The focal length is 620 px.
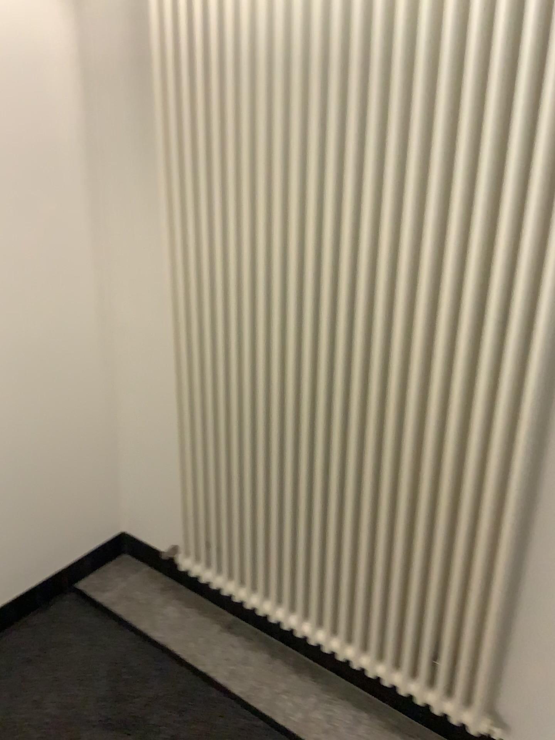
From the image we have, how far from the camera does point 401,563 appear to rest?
1488mm

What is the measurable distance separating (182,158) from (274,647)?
56.8 inches

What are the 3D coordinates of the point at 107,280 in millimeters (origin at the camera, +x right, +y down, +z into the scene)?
(-545, -262, 1985)

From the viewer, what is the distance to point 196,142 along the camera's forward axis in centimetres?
150

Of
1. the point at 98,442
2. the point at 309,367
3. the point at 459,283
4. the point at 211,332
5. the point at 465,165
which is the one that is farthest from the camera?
the point at 98,442

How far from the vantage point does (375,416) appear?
141cm

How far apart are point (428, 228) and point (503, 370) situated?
31 centimetres

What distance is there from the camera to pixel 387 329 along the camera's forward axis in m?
1.34

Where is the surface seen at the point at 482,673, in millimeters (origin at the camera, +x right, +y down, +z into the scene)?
(483, 730, 1445)

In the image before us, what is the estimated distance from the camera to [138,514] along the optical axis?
7.32 ft

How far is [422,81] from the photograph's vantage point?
3.69ft

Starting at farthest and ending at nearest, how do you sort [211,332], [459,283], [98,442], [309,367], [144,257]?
[98,442] > [144,257] > [211,332] > [309,367] > [459,283]

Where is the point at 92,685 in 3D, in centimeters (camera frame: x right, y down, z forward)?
(-52, 92, 176)

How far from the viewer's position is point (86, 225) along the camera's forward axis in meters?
1.93

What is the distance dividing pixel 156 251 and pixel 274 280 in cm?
49

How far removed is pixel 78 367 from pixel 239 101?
1034 millimetres

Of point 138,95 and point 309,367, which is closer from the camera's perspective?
point 309,367

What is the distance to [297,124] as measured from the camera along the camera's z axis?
132cm

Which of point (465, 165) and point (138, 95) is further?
point (138, 95)

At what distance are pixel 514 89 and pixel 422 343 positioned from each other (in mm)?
504

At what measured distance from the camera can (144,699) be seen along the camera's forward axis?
172 cm

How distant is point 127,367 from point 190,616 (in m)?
0.84

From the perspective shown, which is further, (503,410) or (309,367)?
(309,367)
